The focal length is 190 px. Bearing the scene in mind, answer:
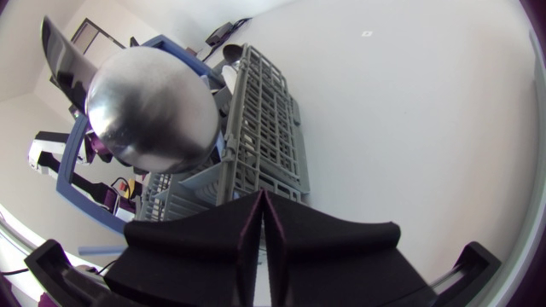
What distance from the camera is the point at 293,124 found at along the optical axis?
233 millimetres

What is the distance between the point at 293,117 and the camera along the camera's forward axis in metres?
0.244

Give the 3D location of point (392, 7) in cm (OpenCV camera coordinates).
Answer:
(24.5, -26.4, 24.3)

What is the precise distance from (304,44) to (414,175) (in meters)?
0.332

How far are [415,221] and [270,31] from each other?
1.991 feet

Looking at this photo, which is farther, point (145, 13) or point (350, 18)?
point (145, 13)

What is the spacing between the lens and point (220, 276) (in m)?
0.036

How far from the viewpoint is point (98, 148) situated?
0.262 metres

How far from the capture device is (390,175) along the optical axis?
150mm

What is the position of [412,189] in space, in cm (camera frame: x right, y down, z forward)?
(12.7, 4.0, 12.9)

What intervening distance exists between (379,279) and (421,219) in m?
0.132

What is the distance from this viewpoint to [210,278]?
3.5 centimetres

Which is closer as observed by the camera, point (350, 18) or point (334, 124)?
point (334, 124)

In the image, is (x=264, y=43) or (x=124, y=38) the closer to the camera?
(x=264, y=43)

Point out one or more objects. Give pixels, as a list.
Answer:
- spoon [153,107]

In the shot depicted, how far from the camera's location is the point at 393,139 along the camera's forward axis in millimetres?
162

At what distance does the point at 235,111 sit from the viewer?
154 mm

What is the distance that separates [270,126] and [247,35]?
66.0cm
